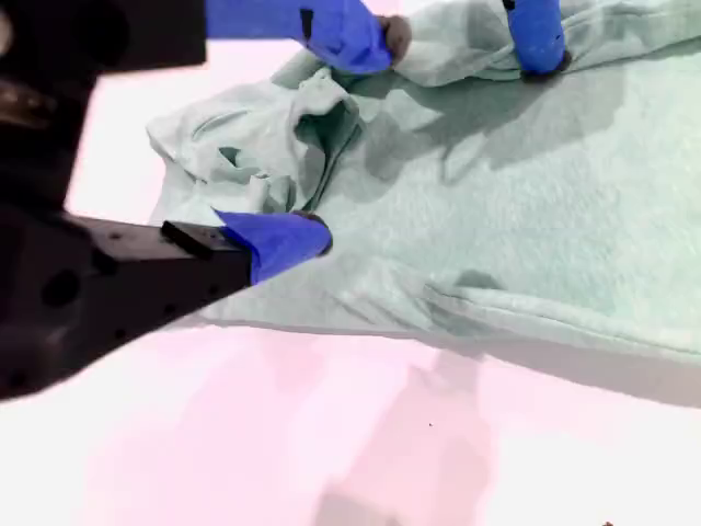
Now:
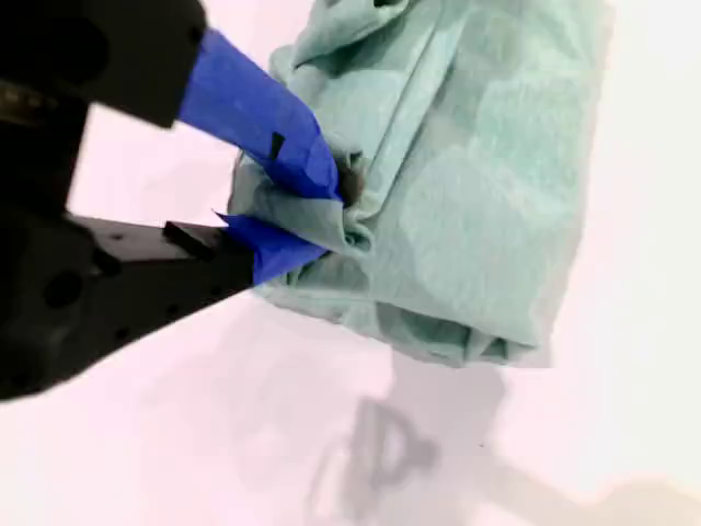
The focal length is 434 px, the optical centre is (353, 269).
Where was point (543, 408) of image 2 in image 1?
[491, 435]
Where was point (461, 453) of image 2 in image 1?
[403, 493]
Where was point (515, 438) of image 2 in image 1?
[460, 473]
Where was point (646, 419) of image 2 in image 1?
[596, 444]
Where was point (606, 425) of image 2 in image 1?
[555, 454]
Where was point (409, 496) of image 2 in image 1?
out of view
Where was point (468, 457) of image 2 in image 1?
[409, 498]
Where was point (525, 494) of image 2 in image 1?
out of view
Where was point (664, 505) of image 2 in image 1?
out of view
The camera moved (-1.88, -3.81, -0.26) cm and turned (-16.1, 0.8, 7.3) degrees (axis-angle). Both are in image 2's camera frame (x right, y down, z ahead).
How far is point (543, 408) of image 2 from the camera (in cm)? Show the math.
Match in image 1: (491, 435)
Lens distortion: small
Without the rotation = (491, 435) rotated by (16.1, -0.8, -7.3) degrees = (488, 289)
Disparity in y = 289 - 408 = -119 px
Pixels from centre = 289 - 269 = 20 px
Depth = (focal length · move down - pixels from centre · move ahead) / disparity = (434 · (-3.81) - 20 · (-0.26)) / (-119) = (-1653.54 - (-5.2)) / (-119) = -1648.34 / (-119) = 13.9 cm
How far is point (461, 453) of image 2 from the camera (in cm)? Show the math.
Match in image 1: (403, 493)
Lens distortion: small
Without the rotation = (403, 493) rotated by (16.1, -0.8, -7.3) degrees = (411, 348)
Disparity in y = 348 - 453 = -105 px
Pixels from centre = 348 - 269 = 79 px
Depth = (focal length · move down - pixels from centre · move ahead) / disparity = (434 · (-3.81) - 79 · (-0.26)) / (-105) = (-1653.54 - (-20.54)) / (-105) = -1633 / (-105) = 15.6 cm
